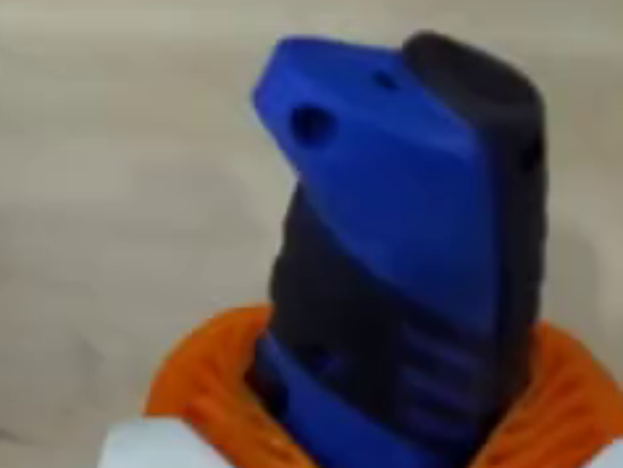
Input: How far away does pixel <600, 43> sit from the point where this was shot? Use mm. Digits only.
Output: 459
Input: What distance is pixel <385, 14> from the camera at? Use mm. Digits only.
Output: 475
Input: What is the depth value of pixel <151, 43>? Use mm. Digits only.
Output: 485
